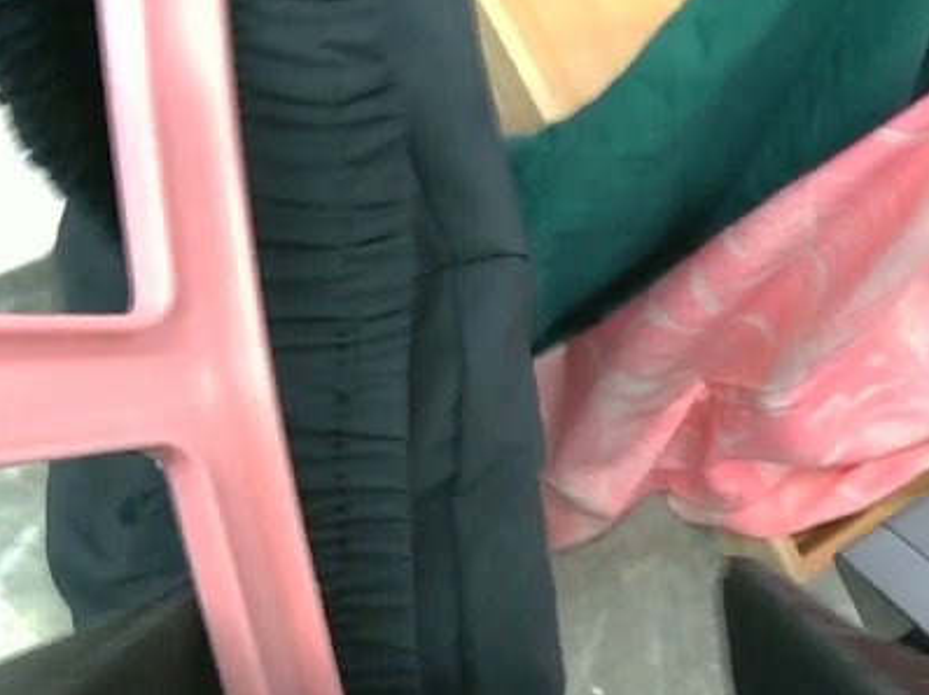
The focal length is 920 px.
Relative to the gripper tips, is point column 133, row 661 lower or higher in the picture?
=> lower
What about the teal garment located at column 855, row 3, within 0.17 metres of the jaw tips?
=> no
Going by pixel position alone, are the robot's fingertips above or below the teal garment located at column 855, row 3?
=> below
